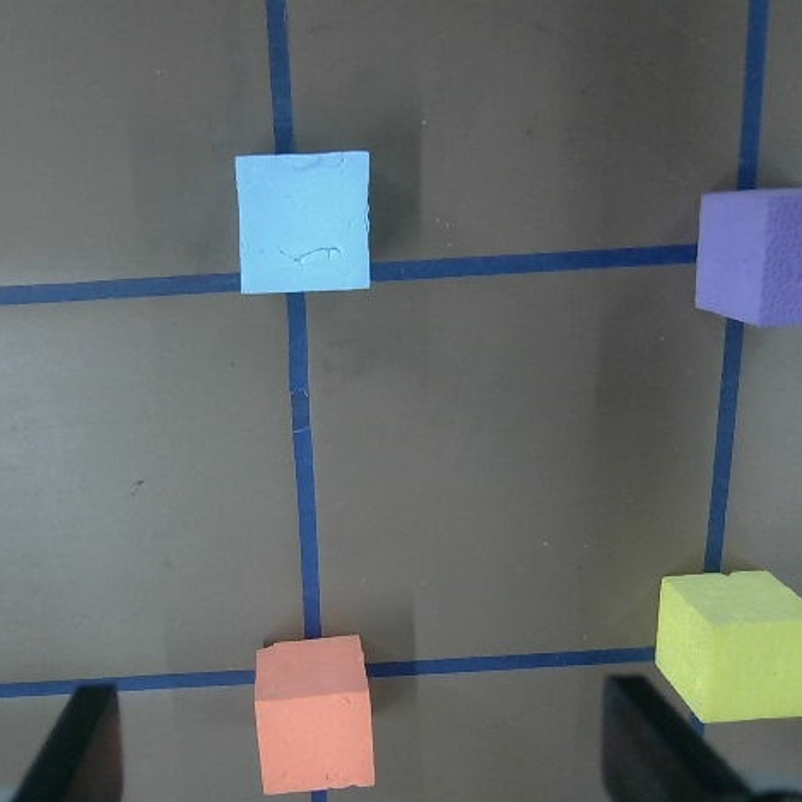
Input: How about the block near x=315, y=734, does it exceed 1.6 inches across? Answer yes or no.
Output: Yes
